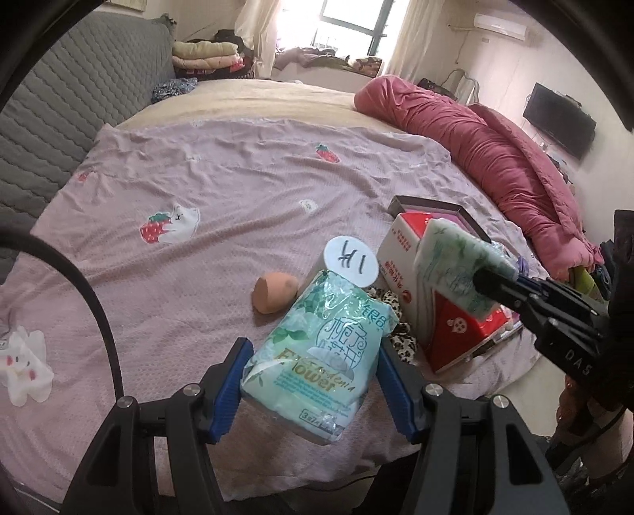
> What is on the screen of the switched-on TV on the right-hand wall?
Nothing; the screen is dark.
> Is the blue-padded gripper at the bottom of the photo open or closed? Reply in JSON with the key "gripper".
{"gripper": "open"}
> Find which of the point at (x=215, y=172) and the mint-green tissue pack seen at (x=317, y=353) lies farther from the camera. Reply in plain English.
The point at (x=215, y=172), by depth.
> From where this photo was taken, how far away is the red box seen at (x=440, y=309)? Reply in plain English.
I'd say 23.1 centimetres.
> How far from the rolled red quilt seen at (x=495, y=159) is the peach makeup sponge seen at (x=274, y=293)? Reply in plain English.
About 94.7 centimetres.
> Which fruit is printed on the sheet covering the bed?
Strawberry
